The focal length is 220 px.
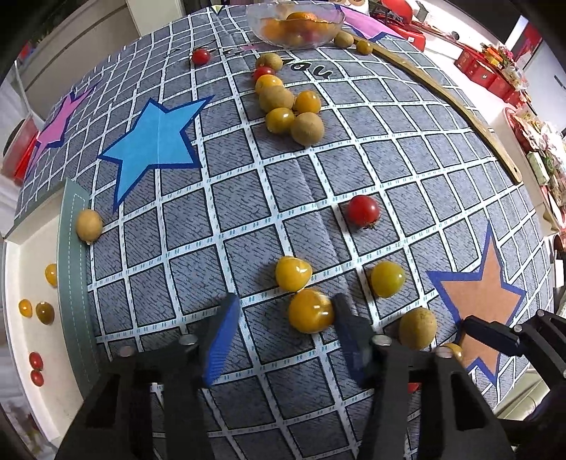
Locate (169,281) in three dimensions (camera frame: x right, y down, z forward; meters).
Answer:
(-0.075, 0.026, 0.126)

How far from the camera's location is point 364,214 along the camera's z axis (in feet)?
0.409

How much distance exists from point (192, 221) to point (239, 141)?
0.071 meters

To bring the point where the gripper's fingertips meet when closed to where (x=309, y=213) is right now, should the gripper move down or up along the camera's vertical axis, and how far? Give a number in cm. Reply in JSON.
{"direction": "up", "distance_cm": 5.2}

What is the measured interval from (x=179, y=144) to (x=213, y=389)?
18.4 cm

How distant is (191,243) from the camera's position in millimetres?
132

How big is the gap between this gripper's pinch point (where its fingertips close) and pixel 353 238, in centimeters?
5.7

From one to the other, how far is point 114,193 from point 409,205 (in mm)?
239

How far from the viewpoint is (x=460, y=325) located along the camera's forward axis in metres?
0.119

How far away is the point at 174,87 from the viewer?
174 millimetres

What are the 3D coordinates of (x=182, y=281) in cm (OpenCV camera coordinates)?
(-6.6, 2.5, 12.7)

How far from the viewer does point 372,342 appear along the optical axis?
0.075 m

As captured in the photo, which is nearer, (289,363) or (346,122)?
(289,363)

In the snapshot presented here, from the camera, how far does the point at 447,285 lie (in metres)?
0.127

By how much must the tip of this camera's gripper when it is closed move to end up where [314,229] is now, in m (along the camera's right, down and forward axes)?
(0.019, -0.042, 0.004)

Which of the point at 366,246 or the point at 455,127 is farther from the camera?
the point at 455,127

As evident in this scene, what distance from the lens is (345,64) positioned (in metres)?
0.183

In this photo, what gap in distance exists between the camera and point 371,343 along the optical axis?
0.075m

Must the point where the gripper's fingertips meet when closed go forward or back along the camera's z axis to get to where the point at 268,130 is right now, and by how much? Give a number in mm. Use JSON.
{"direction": "forward", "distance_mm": 24}

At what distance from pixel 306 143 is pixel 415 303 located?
0.442ft

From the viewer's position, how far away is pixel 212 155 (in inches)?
5.89

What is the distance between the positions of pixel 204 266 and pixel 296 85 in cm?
18.1

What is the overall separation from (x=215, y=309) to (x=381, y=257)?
110 millimetres

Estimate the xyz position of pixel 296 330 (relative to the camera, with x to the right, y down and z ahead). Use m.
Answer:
(0.007, 0.052, 0.121)
